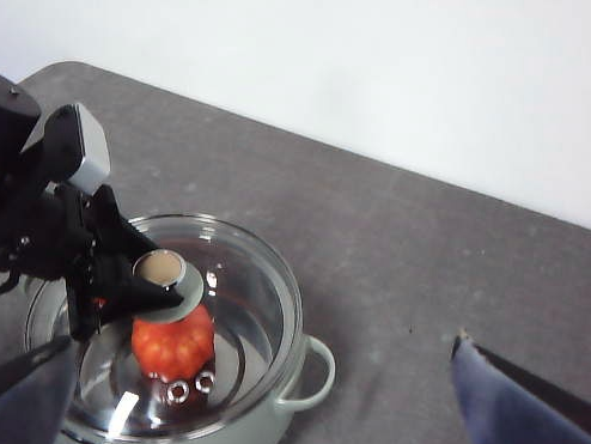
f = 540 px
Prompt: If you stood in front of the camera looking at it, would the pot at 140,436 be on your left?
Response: no

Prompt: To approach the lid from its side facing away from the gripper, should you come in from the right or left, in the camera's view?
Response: left

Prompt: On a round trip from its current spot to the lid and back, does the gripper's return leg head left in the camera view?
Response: no

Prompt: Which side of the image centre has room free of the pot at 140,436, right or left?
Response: right

